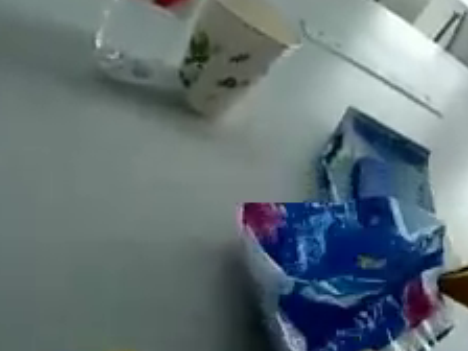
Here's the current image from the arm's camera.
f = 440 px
Operator: How wide is the paper cup where the fingers would close on it (metres)?
Robot: ~0.058 m
Operator: What's the depth of the paper cup in this frame (metres)?
Robot: ~0.266 m
